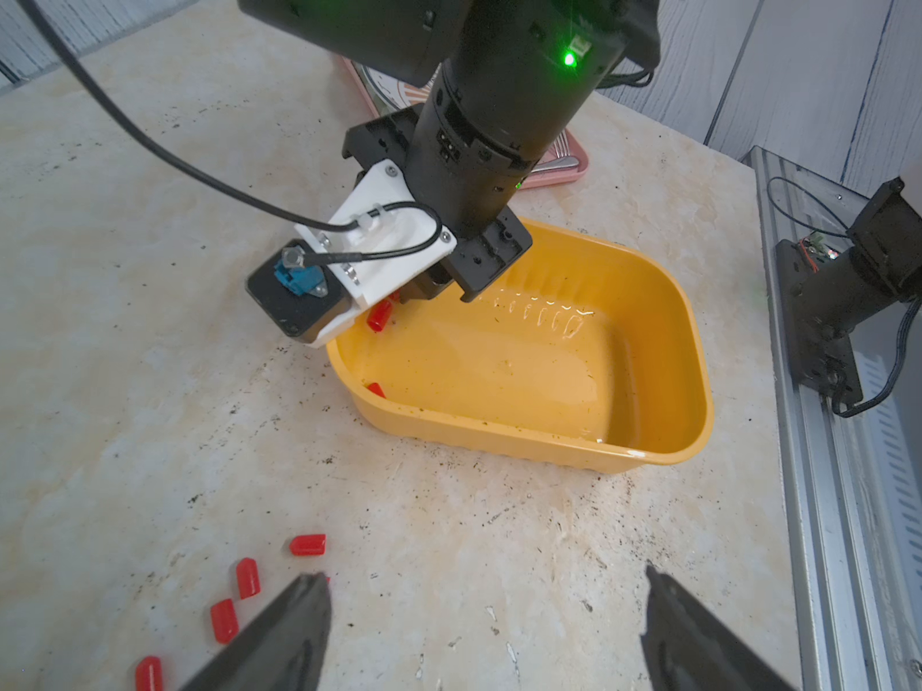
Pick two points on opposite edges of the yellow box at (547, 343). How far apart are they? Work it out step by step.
Real size ≈ 21.8 cm
Edges: (392, 314), (707, 373)
Size in pixels = √((707 − 392)² + (373 − 314)²) = 320 px
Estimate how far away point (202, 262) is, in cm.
27.8
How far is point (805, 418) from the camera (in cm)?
34.9
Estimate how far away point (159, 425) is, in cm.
22.4
